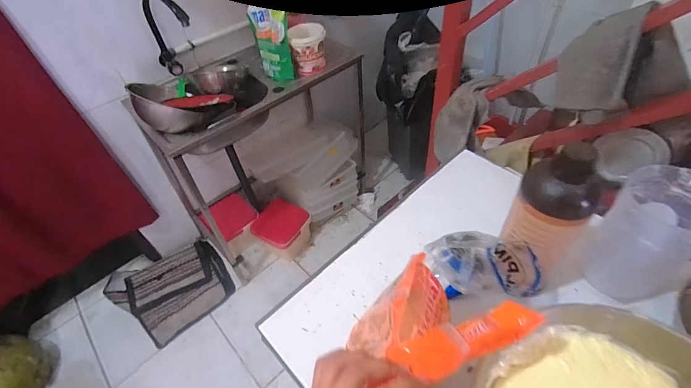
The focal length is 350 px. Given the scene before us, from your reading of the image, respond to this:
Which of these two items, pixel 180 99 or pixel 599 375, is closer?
pixel 599 375

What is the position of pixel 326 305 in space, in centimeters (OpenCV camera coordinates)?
(-2.9, 16.9, 52.8)

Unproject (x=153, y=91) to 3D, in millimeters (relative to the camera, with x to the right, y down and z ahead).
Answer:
(-546, -291, 991)

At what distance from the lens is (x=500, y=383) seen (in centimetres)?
35.9

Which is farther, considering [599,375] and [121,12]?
[121,12]

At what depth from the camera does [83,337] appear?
1374mm

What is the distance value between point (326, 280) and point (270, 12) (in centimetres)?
87.5

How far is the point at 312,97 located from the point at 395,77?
0.447 meters

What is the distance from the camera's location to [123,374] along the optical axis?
1.308m

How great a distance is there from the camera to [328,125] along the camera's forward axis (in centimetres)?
169.7

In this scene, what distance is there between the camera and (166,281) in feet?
4.907

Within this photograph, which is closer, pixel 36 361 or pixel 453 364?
pixel 453 364

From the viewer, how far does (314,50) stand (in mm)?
1123

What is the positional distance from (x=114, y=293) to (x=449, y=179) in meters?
1.494

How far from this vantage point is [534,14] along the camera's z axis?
130.1 centimetres

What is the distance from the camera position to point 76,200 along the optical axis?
1519 mm

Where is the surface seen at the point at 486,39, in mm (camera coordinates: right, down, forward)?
(566, -620, 1401)

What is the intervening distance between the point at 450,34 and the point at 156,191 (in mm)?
1199

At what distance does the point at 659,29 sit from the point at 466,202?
370mm

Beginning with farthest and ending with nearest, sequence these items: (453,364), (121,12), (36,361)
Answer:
(36,361) → (121,12) → (453,364)

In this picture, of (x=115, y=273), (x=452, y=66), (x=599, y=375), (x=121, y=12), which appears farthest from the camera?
(x=115, y=273)

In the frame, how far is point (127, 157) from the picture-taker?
1.212 meters

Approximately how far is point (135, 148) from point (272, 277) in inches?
28.29
